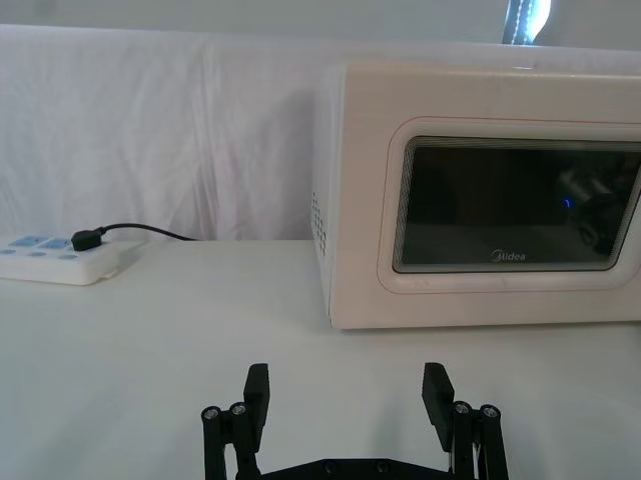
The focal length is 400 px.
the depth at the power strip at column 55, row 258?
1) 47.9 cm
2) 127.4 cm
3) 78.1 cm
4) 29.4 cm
1) 47.9 cm
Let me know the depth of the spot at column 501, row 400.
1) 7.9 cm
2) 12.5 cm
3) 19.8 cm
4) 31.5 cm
4) 31.5 cm
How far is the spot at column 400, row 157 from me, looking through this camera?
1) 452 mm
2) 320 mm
2) 320 mm
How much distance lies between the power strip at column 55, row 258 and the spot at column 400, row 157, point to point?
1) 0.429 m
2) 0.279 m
1) 0.429 m
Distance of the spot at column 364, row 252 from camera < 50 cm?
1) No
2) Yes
2) Yes
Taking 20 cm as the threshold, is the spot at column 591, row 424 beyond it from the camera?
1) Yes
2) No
1) Yes
